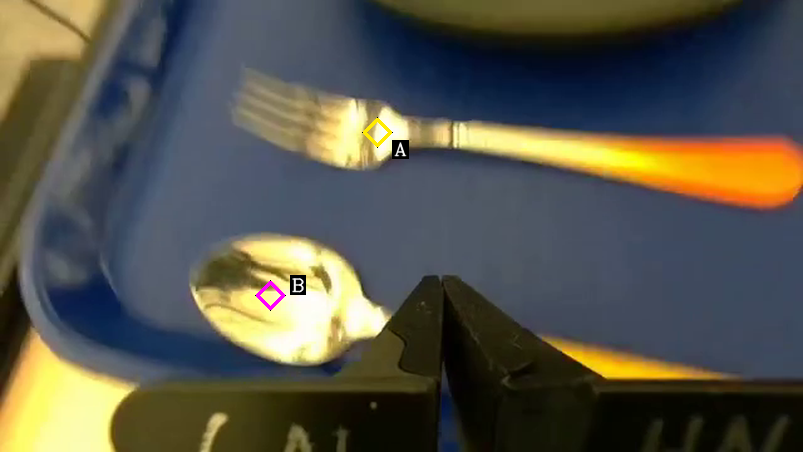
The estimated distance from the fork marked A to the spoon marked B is 0.077 meters.
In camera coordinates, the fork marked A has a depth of 0.169 meters.
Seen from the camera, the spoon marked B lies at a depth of 0.147 meters.
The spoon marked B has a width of 0.050 meters.
